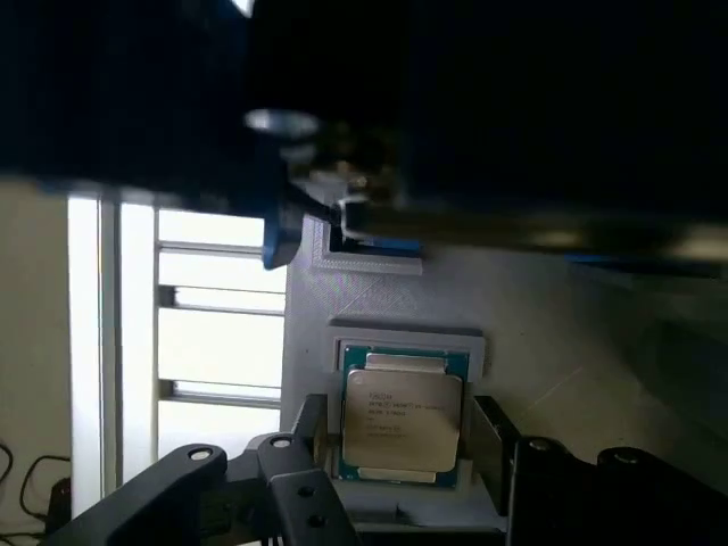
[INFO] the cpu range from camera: 6 inches
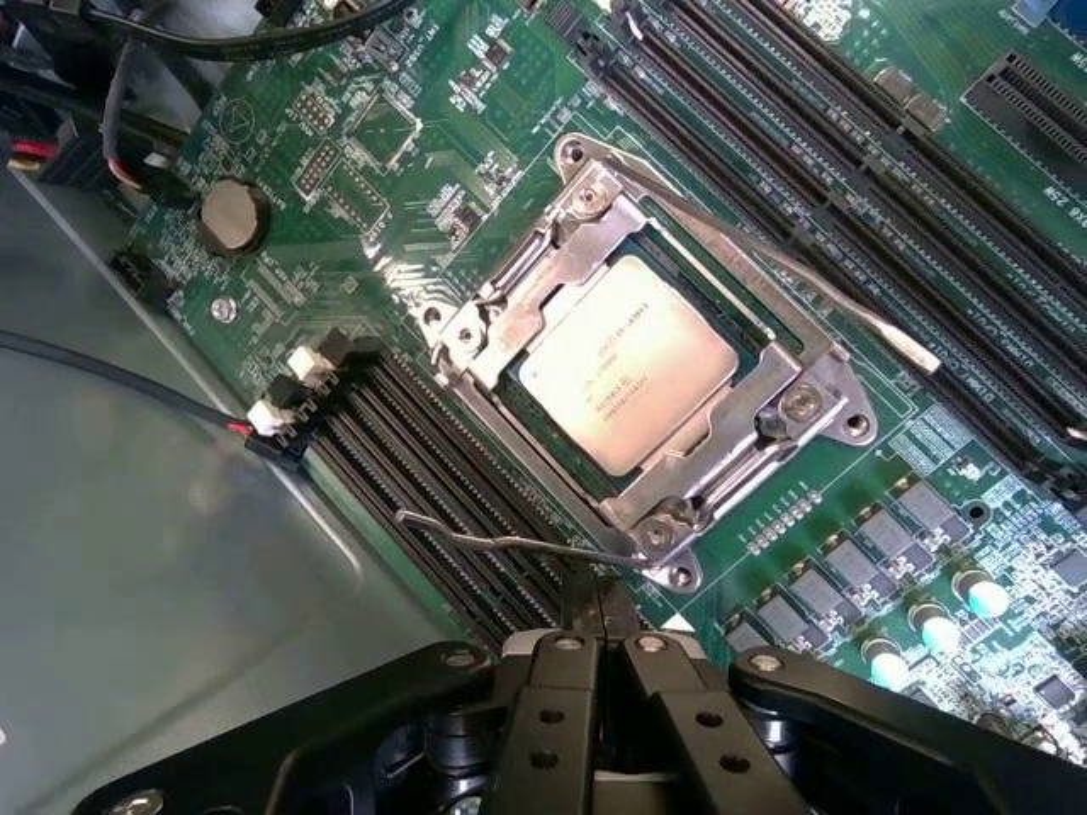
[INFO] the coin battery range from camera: 8 inches
